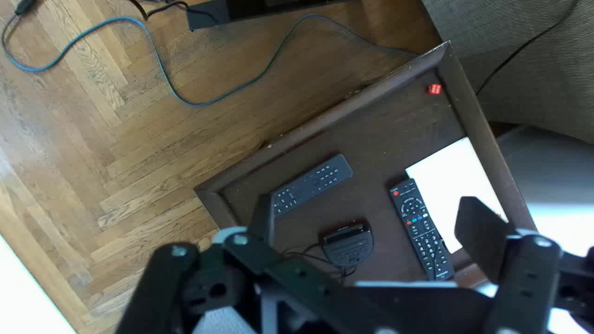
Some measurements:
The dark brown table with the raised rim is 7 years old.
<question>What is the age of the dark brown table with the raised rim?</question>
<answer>7 years</answer>
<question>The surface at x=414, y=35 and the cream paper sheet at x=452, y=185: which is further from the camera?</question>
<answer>Probably the surface at x=414, y=35.</answer>
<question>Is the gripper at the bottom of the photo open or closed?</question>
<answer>The gripper is open.</answer>
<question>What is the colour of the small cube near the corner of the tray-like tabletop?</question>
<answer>The small cube is red.</answer>
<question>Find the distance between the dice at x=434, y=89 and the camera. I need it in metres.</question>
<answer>The depth is 0.59 meters.</answer>
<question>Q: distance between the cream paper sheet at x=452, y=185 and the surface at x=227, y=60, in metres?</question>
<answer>0.90 meters</answer>
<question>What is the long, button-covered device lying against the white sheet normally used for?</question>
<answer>It is normally used to control a television or similar device from a distance.</answer>
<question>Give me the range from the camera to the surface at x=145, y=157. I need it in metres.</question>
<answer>About 1.31 meters from the camera.</answer>
